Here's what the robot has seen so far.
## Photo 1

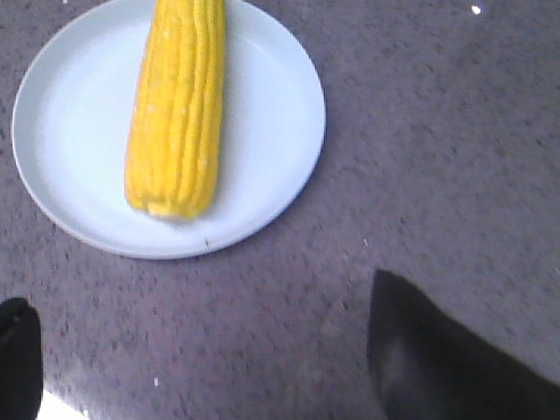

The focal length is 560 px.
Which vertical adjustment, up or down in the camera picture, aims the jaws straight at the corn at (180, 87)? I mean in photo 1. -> up
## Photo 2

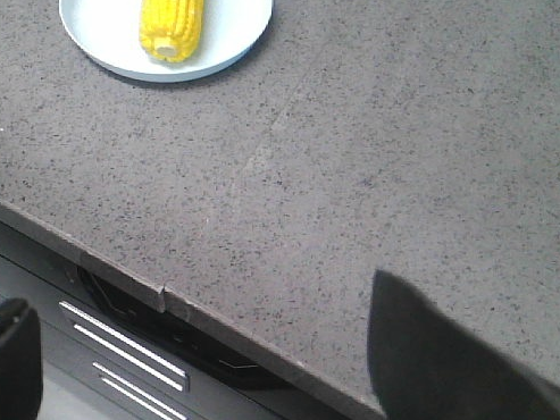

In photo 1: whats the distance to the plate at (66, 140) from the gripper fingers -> 25.1 centimetres
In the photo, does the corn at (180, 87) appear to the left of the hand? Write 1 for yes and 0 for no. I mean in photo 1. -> 1
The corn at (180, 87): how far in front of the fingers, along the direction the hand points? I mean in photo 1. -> 20.4 centimetres
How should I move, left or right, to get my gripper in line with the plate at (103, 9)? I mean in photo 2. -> left
